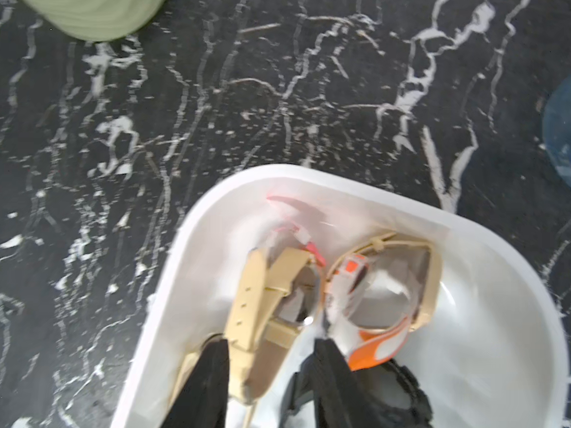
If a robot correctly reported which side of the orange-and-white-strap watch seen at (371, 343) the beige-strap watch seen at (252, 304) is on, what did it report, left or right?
Left.
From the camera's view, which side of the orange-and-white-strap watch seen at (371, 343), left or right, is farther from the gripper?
Right.
